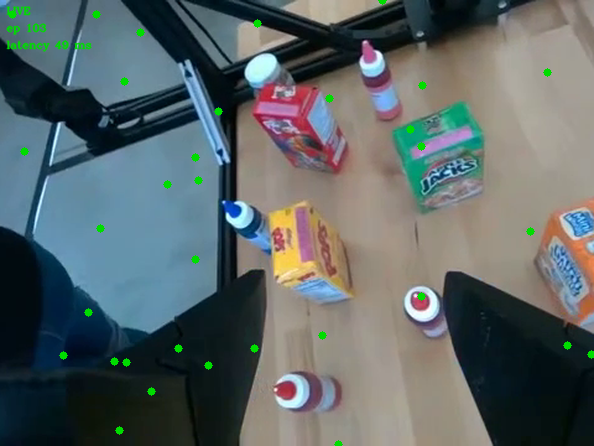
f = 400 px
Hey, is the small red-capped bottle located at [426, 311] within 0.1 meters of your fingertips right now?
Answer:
no
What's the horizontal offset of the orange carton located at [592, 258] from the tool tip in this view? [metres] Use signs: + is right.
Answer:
+0.18
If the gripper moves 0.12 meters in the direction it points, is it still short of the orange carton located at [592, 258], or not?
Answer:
yes
